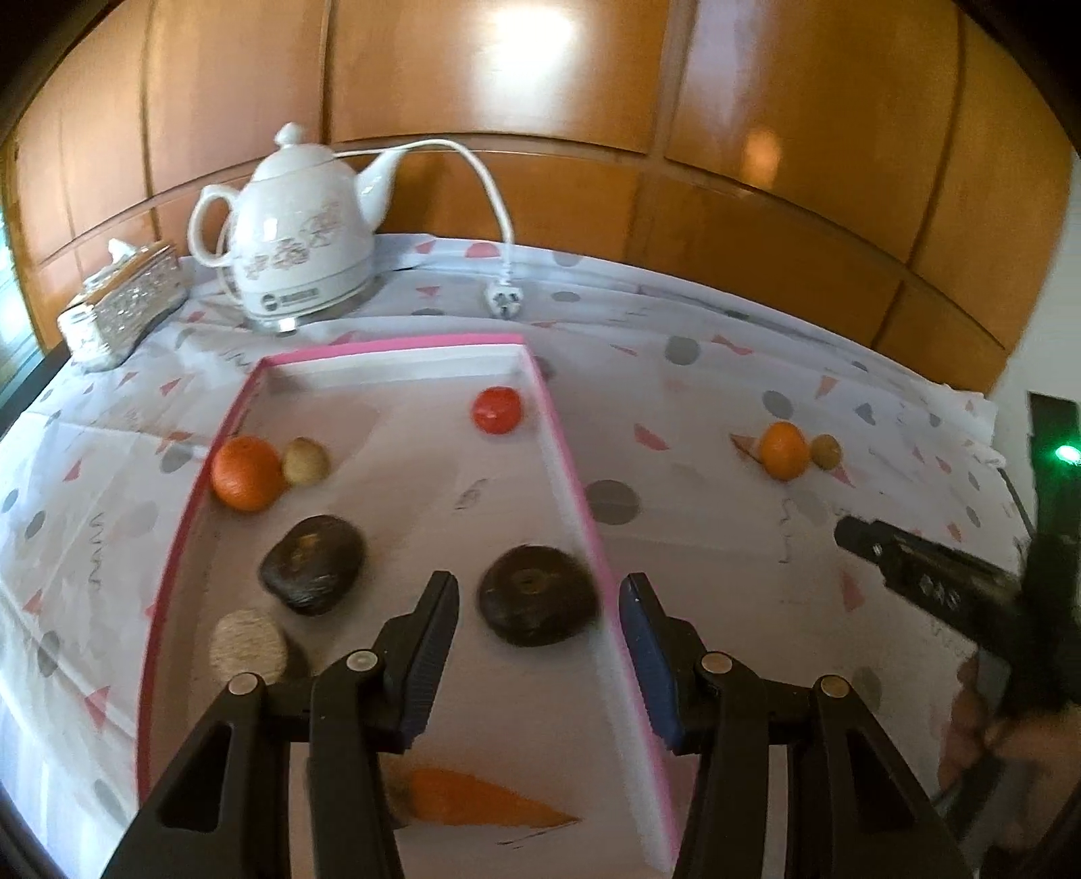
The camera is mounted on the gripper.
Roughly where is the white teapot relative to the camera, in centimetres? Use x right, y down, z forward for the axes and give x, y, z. -19.4, -19.3, 26.3
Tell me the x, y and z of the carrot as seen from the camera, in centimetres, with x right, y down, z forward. -1.8, 10.3, 10.0
